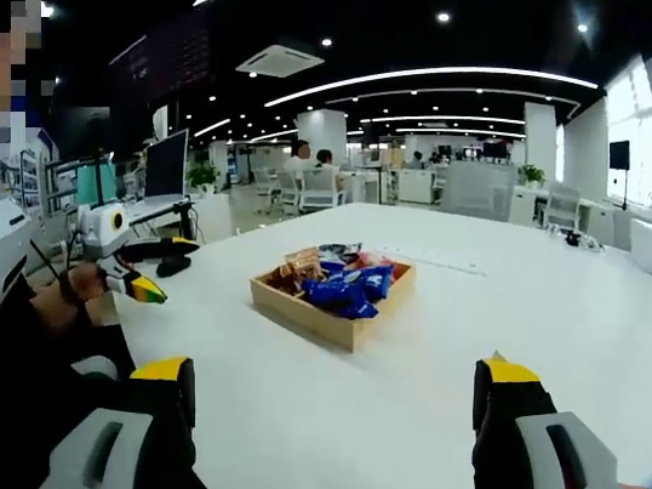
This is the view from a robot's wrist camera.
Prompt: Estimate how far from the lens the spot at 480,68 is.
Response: It's 2.691 m away.

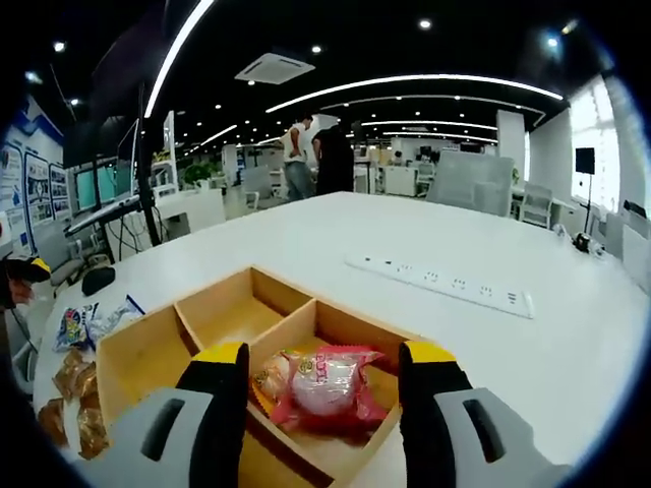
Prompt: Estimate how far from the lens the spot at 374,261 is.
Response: It's 0.334 m away.

